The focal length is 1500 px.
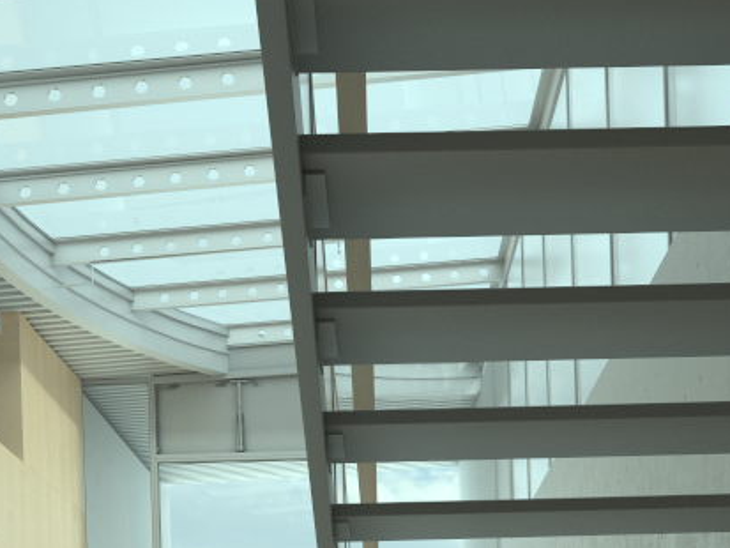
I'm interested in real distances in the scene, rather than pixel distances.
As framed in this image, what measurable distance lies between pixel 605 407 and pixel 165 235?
10964 mm

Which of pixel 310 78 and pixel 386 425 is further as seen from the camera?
pixel 310 78

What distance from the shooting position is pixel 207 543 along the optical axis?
17232mm

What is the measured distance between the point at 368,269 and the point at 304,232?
1657mm

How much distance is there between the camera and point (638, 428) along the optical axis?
415cm

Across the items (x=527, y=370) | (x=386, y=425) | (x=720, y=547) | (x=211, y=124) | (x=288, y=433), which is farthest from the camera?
(x=288, y=433)

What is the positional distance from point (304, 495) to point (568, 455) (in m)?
13.1

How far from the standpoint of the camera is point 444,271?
16370mm

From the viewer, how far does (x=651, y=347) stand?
13.1ft

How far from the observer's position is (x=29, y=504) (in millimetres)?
14559

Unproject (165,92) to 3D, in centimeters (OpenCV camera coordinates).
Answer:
(-137, -117, 1141)

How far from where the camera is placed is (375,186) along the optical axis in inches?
133

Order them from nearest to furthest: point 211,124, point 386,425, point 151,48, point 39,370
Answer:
1. point 386,425
2. point 151,48
3. point 211,124
4. point 39,370

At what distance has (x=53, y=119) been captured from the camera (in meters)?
12.1

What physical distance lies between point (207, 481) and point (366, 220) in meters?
14.2

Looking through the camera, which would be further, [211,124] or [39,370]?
[39,370]

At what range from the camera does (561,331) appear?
12.6 ft

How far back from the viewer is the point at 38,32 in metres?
10.8

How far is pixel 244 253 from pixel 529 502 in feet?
36.8

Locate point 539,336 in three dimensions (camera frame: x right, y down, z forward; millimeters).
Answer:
(435, 151, 3877)

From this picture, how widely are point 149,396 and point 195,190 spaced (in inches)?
180

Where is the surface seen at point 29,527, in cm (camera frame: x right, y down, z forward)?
(-321, 233, 1446)
